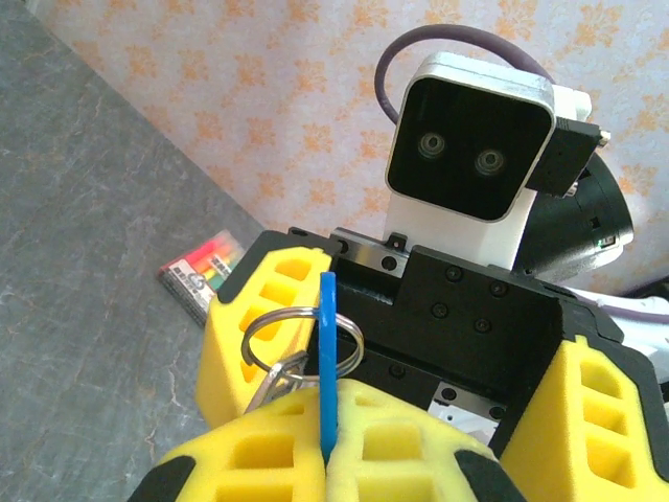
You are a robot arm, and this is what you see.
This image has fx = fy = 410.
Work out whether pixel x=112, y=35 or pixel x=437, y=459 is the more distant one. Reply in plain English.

My answer is pixel x=112, y=35.

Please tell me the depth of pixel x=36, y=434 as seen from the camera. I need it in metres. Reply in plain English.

0.344 metres, roughly.

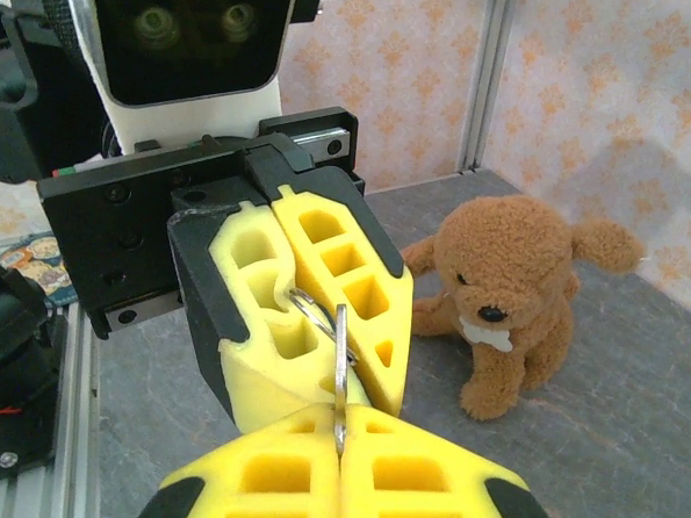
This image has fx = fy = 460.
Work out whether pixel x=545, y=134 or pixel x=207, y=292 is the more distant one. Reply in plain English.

My answer is pixel x=545, y=134.

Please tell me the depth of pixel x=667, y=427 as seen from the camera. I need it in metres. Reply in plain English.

0.455 metres, roughly.

